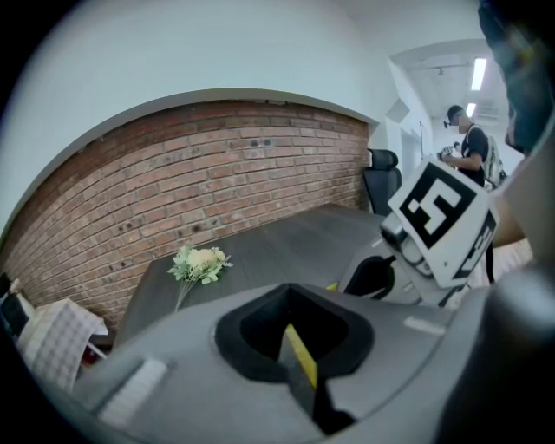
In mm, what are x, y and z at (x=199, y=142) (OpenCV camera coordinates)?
(-378, -355, 491)

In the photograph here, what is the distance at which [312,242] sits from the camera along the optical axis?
50.9 centimetres

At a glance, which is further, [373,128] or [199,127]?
[373,128]

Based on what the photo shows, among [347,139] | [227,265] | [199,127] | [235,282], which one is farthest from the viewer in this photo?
[347,139]

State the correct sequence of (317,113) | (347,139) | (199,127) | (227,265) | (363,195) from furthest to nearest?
(363,195)
(347,139)
(317,113)
(199,127)
(227,265)

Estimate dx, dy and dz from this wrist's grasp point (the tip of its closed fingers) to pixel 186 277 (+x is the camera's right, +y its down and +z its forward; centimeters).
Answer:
(-31.6, 13.6, 23.8)

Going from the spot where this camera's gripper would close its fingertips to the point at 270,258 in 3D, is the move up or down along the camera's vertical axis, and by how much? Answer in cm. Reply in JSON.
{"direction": "down", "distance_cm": 8.5}

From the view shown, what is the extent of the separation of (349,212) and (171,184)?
0.952 metres

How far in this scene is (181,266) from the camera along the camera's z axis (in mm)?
343

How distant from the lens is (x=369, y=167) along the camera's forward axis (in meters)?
0.797

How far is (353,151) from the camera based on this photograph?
3.113 ft

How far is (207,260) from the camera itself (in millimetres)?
368

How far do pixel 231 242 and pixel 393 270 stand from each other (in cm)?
60.7

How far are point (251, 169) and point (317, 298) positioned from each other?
2.192 ft

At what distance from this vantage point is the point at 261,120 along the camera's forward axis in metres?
0.584

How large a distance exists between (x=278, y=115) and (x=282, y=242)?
0.679 meters

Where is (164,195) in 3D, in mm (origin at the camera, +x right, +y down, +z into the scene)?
(-543, -111, 477)

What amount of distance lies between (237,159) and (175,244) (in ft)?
1.748

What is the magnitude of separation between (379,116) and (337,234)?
119.4cm

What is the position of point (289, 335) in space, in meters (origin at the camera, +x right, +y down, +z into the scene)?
(0.014, 0.224, 0.204)

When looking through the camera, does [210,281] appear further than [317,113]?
No

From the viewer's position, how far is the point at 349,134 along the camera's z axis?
0.888 m

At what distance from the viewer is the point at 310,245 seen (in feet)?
1.599

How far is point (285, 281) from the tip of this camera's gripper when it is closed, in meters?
0.262

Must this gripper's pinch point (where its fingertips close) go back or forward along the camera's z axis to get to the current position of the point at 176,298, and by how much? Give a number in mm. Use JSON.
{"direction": "forward", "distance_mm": 187}

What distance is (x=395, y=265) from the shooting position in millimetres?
109

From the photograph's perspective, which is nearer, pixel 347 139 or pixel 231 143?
pixel 231 143
